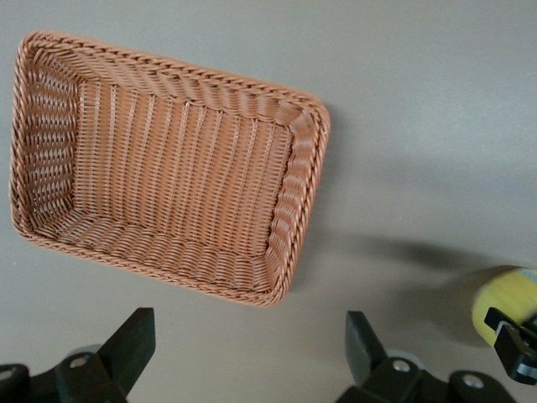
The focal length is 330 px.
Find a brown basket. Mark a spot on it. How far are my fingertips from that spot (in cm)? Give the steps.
Where the fingertips would meet: pixel (250, 328), depth ≈ 16.4 cm
Brown basket: pixel (166, 170), depth ≈ 41.5 cm
Ahead = object depth - fingertip depth = 41.5 - 16.4 = 25.1 cm
Right of the fingertips ≈ -12.3 cm
Down from the fingertips ≈ -10.7 cm
Straight-line distance = √(ahead² + right² + down²) = √(25.1² + (-12.3)² + (-10.7)²) = 29.9 cm
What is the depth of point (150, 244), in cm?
41.7
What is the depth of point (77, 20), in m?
0.392
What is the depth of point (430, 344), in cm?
44.3
